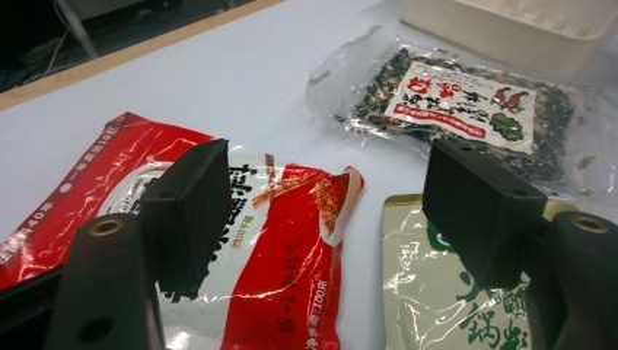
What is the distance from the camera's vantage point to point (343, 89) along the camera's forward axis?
0.993 feet

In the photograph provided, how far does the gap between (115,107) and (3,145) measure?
0.097 meters

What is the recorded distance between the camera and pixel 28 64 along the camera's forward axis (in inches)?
63.62

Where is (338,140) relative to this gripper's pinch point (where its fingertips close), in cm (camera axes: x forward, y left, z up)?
(17.4, -2.2, 2.6)

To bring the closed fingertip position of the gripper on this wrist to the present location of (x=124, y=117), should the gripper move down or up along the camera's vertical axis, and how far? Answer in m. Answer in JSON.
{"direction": "up", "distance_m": 0.044}

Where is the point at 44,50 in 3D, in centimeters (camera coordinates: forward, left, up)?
(166.5, 140.2, 66.3)

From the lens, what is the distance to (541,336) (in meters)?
0.065

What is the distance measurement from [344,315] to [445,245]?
78mm

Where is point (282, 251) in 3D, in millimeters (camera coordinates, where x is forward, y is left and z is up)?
(194, 17, -47)

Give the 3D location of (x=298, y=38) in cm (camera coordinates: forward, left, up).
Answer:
(39.9, 1.4, 17.3)

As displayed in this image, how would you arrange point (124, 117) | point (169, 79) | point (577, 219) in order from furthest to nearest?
point (169, 79) → point (124, 117) → point (577, 219)

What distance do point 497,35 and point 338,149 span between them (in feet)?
0.729

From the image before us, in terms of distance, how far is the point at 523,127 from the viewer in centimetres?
26.5

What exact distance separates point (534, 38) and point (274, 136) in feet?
0.894

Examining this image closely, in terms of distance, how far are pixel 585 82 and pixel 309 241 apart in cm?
34.9

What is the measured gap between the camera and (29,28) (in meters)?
1.600

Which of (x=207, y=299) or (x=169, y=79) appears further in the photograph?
(x=169, y=79)

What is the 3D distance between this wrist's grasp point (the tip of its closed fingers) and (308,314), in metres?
0.100

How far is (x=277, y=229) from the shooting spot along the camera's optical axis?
0.682ft

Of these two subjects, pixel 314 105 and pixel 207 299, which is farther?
pixel 314 105

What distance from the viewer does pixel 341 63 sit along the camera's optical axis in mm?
327

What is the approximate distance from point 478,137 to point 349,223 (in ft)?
0.429

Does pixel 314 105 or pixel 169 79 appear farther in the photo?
pixel 169 79

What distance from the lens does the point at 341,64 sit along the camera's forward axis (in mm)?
325

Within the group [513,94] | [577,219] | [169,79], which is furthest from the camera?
[169,79]

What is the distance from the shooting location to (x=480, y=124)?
0.875 ft

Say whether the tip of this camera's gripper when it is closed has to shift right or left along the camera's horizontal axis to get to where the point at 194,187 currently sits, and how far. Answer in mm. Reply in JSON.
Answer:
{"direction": "left", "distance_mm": 33}
